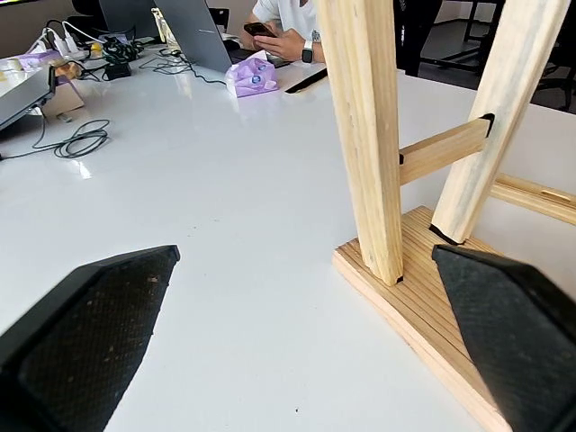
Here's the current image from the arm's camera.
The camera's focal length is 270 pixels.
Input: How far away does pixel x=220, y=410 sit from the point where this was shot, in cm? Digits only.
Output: 20.5
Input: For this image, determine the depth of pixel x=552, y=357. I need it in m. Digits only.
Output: 0.050
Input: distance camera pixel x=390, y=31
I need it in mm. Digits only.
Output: 132
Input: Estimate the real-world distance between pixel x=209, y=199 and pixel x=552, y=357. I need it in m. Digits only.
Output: 0.408
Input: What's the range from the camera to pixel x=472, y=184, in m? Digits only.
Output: 0.241
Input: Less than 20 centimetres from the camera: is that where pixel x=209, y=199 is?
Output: no
